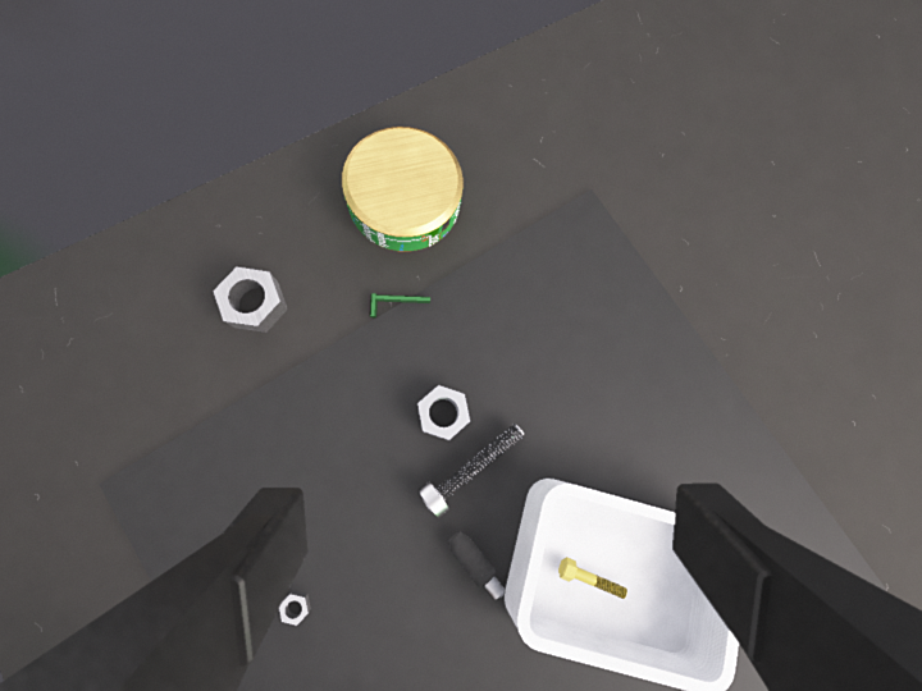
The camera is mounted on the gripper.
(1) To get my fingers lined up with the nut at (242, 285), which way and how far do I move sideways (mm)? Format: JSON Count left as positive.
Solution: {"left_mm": 159}
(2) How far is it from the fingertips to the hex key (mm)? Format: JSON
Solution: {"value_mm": 263}
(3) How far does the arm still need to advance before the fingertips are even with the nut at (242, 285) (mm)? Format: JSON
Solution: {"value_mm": 245}
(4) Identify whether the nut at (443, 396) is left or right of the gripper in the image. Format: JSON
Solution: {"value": "left"}
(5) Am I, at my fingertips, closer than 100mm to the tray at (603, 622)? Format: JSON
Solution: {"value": false}
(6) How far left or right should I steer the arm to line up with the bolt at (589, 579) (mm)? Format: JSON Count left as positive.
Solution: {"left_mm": -78}
